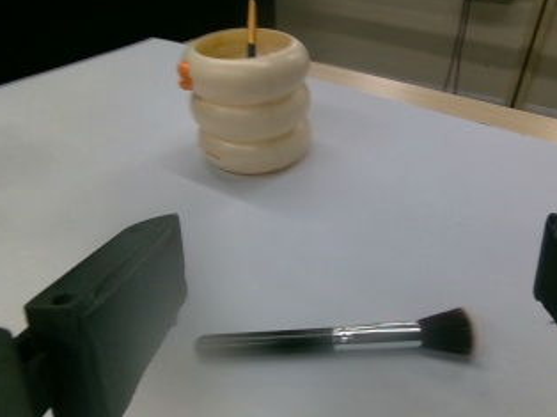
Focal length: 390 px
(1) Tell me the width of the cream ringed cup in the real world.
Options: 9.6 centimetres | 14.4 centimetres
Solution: 9.6 centimetres
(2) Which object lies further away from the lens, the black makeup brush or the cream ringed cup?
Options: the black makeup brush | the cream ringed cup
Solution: the cream ringed cup
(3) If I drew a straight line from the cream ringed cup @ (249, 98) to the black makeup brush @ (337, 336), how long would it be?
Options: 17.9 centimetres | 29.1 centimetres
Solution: 17.9 centimetres
